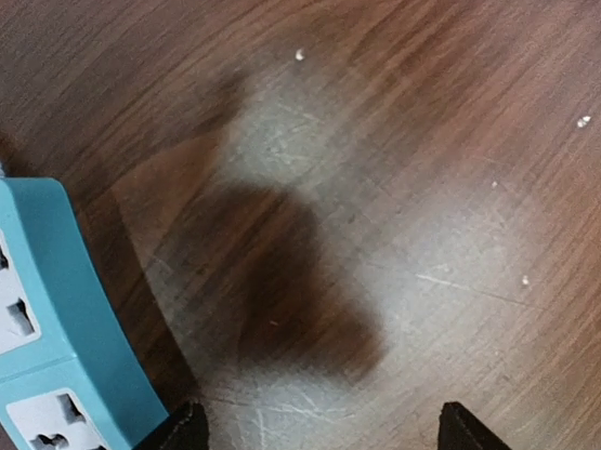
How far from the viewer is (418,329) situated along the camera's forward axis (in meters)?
0.122

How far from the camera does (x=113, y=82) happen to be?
107mm

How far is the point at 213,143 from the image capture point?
0.112 m

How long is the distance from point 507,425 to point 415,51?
0.163 m

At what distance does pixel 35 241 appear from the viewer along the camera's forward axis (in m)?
0.084

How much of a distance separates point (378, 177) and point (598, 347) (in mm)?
145

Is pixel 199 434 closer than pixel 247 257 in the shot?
Yes

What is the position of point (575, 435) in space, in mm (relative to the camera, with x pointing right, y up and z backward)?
(150, -115, -136)

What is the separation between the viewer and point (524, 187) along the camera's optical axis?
0.400 feet

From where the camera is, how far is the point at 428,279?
0.121 metres

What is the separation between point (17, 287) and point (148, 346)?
0.164 feet

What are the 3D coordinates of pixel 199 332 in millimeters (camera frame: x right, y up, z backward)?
(-34, -36, -116)

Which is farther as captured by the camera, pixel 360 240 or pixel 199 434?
pixel 360 240

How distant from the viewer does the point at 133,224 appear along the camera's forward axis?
0.112 m

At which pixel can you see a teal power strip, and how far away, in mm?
[30, 338], 82 mm

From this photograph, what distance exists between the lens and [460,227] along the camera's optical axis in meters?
0.121

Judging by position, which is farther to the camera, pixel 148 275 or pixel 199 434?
pixel 148 275

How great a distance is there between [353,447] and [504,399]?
69 millimetres
